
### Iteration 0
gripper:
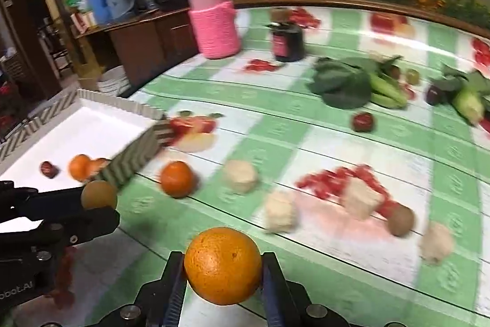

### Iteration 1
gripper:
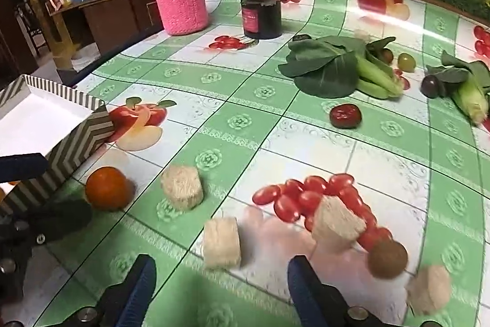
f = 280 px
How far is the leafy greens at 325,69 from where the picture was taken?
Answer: about 240 millimetres
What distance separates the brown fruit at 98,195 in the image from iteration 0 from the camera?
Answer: about 169 millimetres
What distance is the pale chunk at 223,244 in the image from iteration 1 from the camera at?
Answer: about 137 millimetres
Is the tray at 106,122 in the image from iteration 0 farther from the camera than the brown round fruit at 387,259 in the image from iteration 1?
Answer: yep
